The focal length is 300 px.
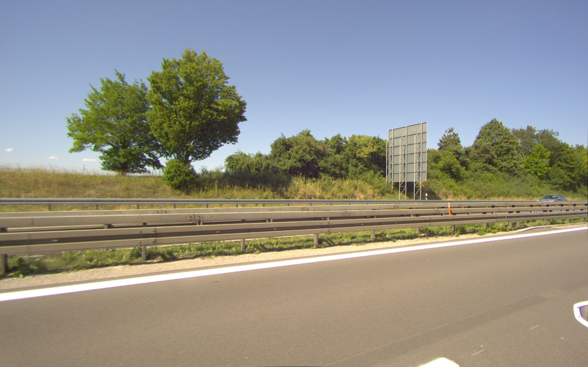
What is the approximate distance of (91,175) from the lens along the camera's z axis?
2079 cm

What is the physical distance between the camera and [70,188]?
737 inches

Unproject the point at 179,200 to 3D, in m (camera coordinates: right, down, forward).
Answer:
(-7.24, 0.86, 18.67)

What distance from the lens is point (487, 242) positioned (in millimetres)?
8645

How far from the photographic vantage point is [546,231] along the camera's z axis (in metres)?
11.2

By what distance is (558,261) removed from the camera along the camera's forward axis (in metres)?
6.37

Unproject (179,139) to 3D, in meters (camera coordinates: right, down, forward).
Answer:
(-8.46, -3.21, 21.82)

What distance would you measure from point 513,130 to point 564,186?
15.3 m

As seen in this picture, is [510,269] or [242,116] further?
[242,116]

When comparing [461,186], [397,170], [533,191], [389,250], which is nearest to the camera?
[389,250]

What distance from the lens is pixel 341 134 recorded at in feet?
120

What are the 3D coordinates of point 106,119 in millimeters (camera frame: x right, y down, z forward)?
(-14500, -4878, 23038)

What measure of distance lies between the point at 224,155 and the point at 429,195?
24.7 metres

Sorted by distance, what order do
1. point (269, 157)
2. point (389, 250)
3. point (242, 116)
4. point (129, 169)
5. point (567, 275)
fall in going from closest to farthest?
point (567, 275), point (389, 250), point (242, 116), point (129, 169), point (269, 157)

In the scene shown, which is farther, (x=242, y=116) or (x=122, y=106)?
(x=122, y=106)

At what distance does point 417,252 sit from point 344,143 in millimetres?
33662

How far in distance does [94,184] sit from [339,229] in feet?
61.8

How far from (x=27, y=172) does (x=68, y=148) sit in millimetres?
3716

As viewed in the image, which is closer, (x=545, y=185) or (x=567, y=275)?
(x=567, y=275)

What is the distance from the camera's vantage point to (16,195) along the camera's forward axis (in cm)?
1075

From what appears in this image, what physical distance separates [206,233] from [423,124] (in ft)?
101

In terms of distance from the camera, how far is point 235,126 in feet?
79.0

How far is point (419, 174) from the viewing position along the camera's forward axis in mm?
32024
